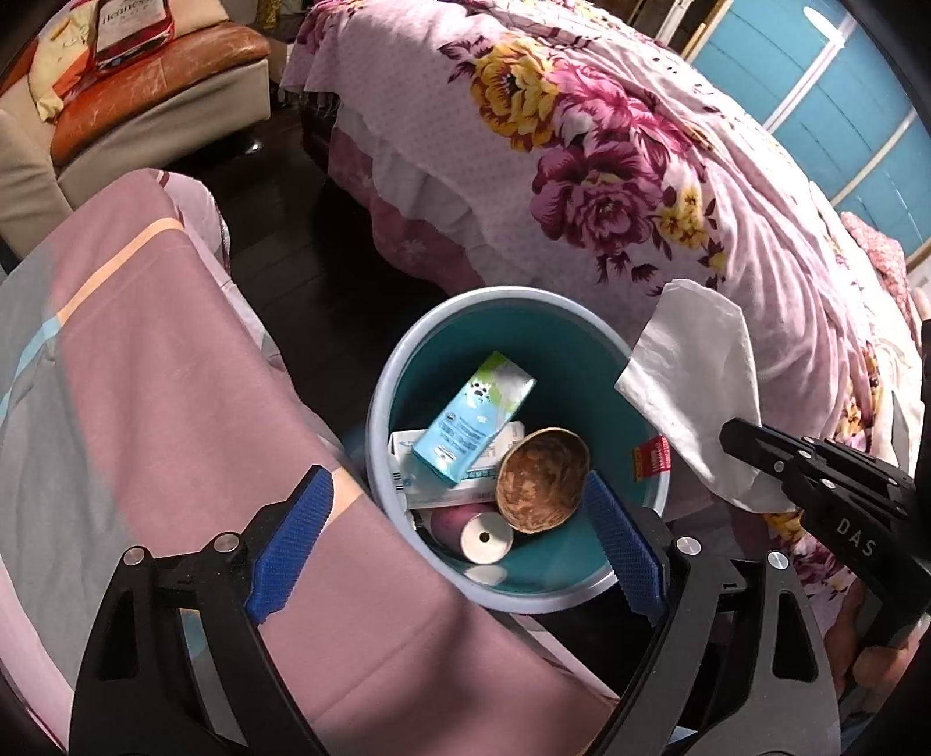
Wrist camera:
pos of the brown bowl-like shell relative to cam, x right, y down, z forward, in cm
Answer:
[8.8, 10.3, 34.6]
